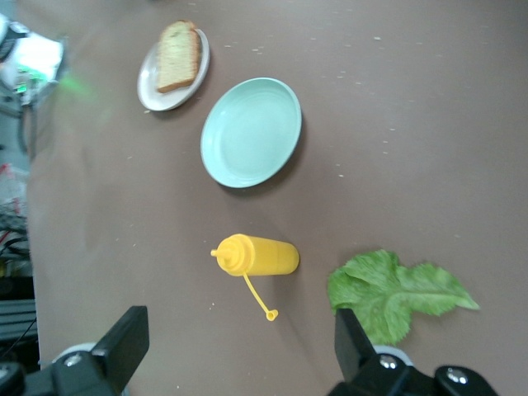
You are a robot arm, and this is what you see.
Align with the yellow squeeze bottle: left or right?
A: right
B: left
Answer: B: left
Estimate how far the green lettuce leaf sits to the left or right of the gripper tips.
A: 0.158 meters left
B: 0.158 meters right
Answer: B: 0.158 meters right
distance from fingertips to the plate @ <252, 128>?
A: 0.224 meters
B: 0.446 meters
C: 0.113 meters
Answer: B: 0.446 meters
Estimate how much forward motion is left before the fingertips come level with the yellow squeeze bottle.
A: 0.320 meters
B: 0.109 meters
C: 0.187 meters
D: 0.064 meters
Answer: C: 0.187 meters
How far must the end effector move forward until its tips are level with the green lettuce leaf?
A: 0.230 meters
B: 0.345 meters
Answer: A: 0.230 meters
